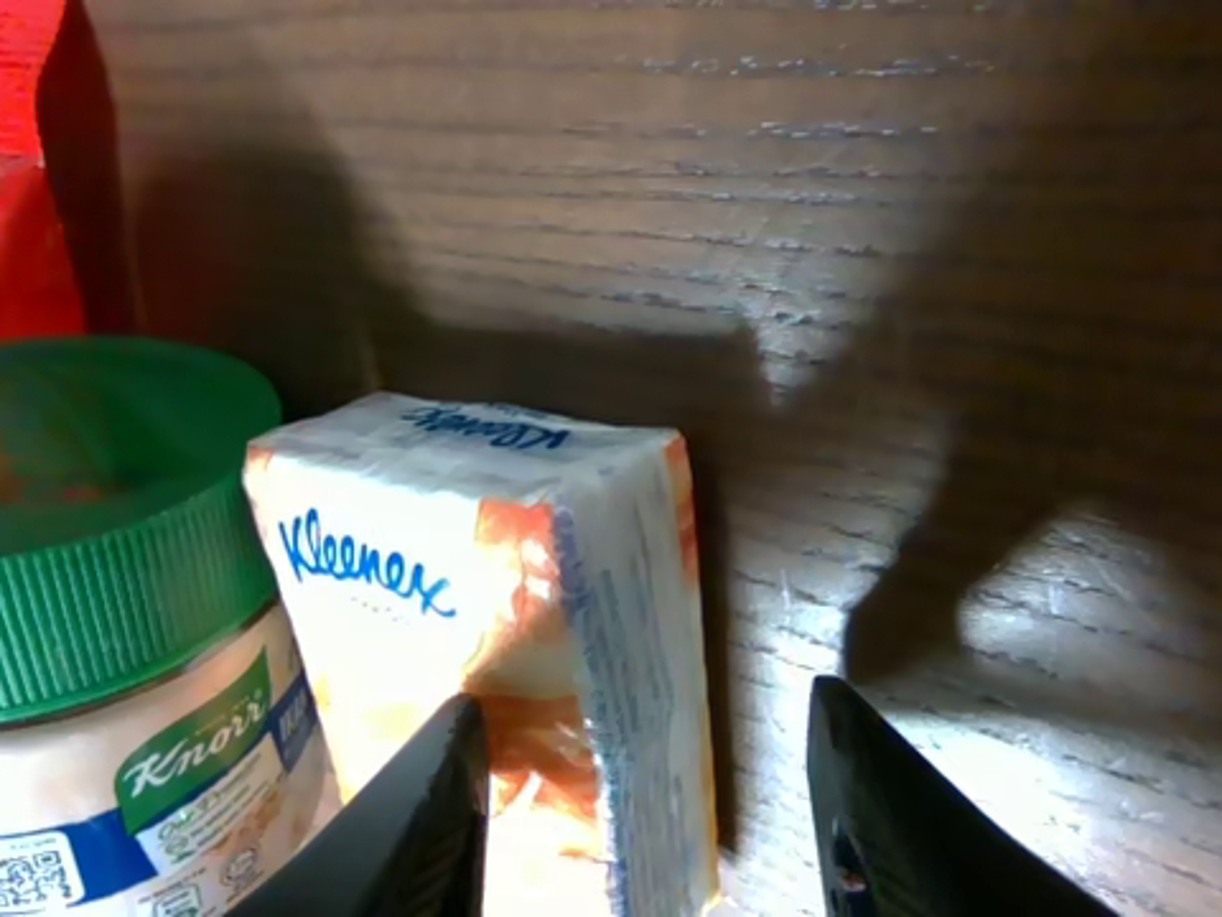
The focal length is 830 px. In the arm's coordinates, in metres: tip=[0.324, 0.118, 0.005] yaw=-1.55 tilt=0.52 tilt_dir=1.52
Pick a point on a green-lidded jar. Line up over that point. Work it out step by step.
Green-lidded jar: at (70, 765)
Spot straight below the gripper: (624, 758)
Gap right in the picture ≈ -0.063 m
Gap up in the picture ≈ -0.007 m
Picture right, in the arm's axes = (cos(yaw), sin(yaw)) = (cos(-1.55), sin(-1.55)) = (0.021, -1.000)
Picture up, in the arm's axes = (-sin(yaw), cos(yaw)) = (1.000, 0.021)
Move = gap right × picture right + gap up × picture up = -0.063 × (0.021, -1.000) + (-0.007) × (1.000, 0.021) = (-0.008, 0.063) m
Goal = tip + move = (0.324, 0.118) + (-0.008, 0.063) = (0.316, 0.181) m
Length of the move = √((-0.008)² + 0.063²) = 0.064 m
Lined up to begin with (within 0.02 m)? 0.064 ≥ 0.02, so no
